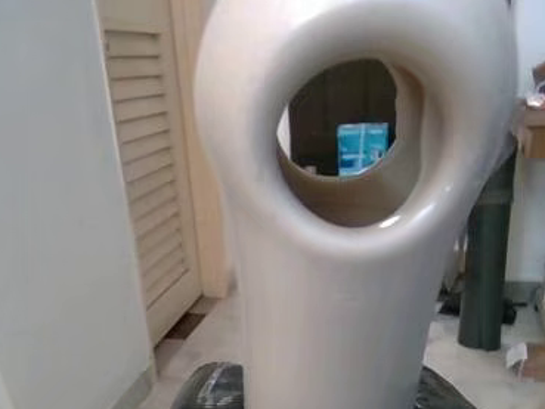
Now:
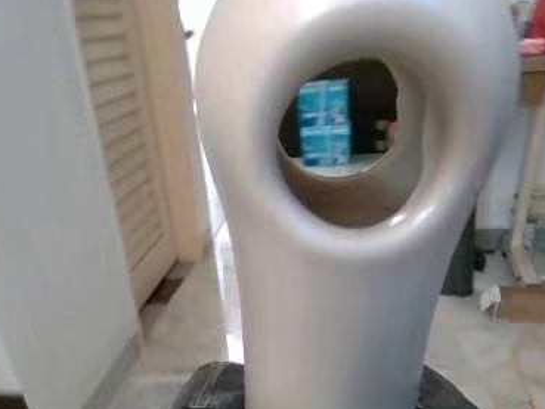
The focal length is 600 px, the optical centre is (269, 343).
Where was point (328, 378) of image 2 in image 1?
moved
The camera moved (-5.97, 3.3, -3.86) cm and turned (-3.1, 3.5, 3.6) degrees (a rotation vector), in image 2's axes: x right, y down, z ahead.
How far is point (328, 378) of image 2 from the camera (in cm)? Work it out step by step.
Same point in image 1: it moved, so can't triangulate
Estimated depth: about 6.3 cm
